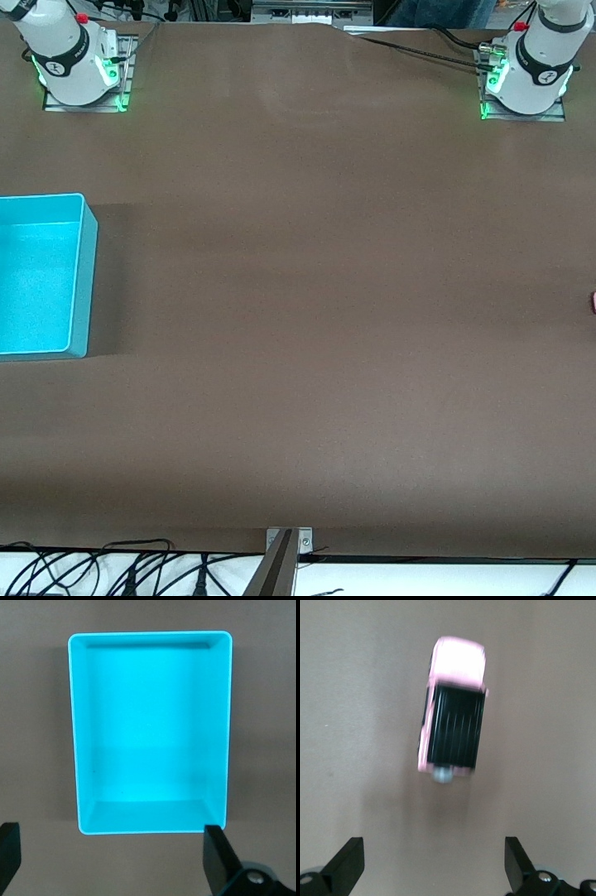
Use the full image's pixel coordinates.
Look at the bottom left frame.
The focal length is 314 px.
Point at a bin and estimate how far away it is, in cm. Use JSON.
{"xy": [150, 733], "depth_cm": 57.4}
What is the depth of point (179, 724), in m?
0.571
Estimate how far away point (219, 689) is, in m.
0.523
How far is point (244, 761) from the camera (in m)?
0.586
